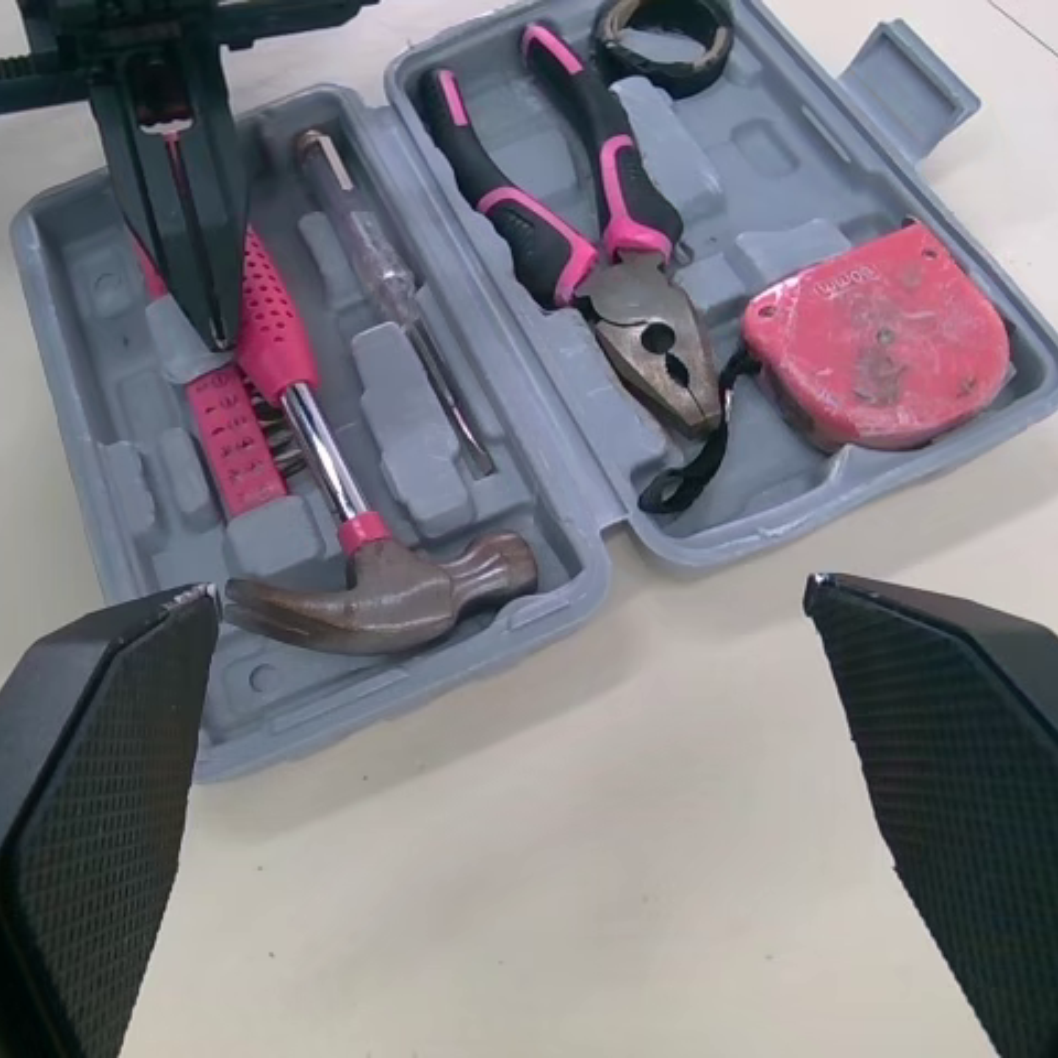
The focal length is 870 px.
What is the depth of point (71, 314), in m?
0.266
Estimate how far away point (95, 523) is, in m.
0.228
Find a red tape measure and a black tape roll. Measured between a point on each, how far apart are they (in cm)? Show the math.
Red tape measure: at (860, 331), depth ≈ 23.0 cm
Black tape roll: at (657, 34), depth ≈ 29.1 cm
Gap in the image plane ≈ 12.0 cm
Depth gap = 29.1 - 23.0 = 6.1 cm
Total distance = sqrt(gap in the image plane^2 + depth gap^2) = sqrt(12.0^2 + 6.1^2) = 13.5 cm
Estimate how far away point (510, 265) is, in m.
0.253
